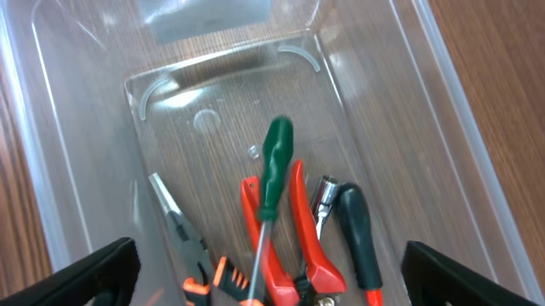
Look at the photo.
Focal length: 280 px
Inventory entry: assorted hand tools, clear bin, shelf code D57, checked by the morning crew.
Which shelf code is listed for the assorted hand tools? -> Shelf code D57
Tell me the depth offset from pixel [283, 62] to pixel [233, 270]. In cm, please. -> -4.1 cm.
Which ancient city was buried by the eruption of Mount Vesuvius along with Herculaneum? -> Pompeii was buried in that eruption in 79 AD.
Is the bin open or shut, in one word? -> Open
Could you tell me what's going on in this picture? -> A see-through bin sits on a brown wood-grain surface, with several hand tools gathered toward the lower part of the view. Among them are a green-handled screwdriver, something with a pair of red handles, and a few black and orange pieces. Two dark gripper fingers poke in from the bottom corners.
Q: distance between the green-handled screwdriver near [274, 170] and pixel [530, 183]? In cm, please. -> 23.4 cm.
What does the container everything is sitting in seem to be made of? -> It seems to be made of clear plastic.
